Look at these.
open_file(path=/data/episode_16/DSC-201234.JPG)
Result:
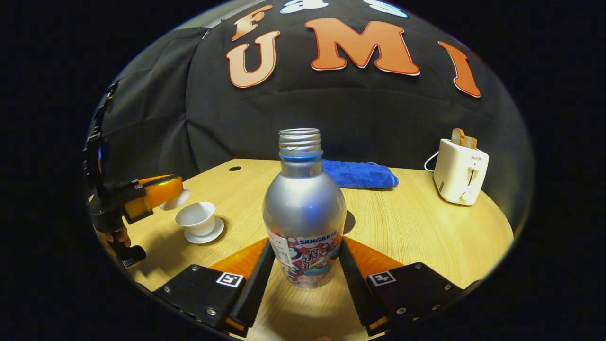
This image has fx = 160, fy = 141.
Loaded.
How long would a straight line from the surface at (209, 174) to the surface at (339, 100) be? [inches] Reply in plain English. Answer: Going straight from the surface at (209, 174) to the surface at (339, 100) covers 19.6 inches.
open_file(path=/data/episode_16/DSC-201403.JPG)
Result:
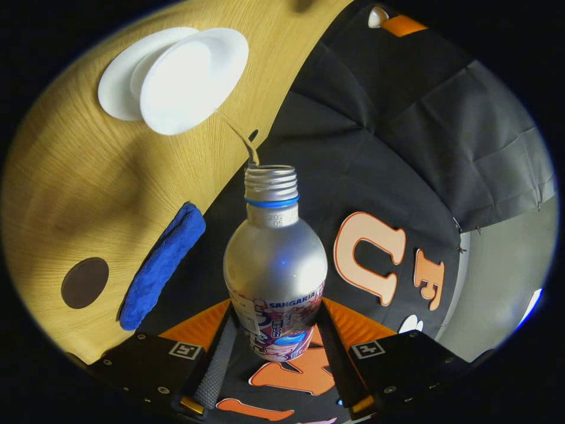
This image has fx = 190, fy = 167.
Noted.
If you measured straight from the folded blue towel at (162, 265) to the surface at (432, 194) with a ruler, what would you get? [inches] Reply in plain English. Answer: The distance from the folded blue towel at (162, 265) to the surface at (432, 194) is 38.3 inches.
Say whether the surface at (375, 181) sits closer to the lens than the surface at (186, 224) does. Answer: no
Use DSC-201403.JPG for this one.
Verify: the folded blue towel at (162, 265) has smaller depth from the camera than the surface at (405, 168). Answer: yes
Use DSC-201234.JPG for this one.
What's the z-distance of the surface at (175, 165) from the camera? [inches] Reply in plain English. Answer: The depth at the surface at (175, 165) is 23.0 inches.
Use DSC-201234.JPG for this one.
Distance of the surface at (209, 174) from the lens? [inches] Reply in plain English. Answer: The depth at the surface at (209, 174) is 18.4 inches.
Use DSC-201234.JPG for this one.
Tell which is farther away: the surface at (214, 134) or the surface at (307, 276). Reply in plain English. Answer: Comparing the surface at (307, 276) and the surface at (214, 134), the more distant object is the surface at (214, 134).
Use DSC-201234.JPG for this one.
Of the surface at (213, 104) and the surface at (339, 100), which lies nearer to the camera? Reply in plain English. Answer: Between the surface at (213, 104) and the surface at (339, 100), the lens is nearest to the surface at (339, 100).
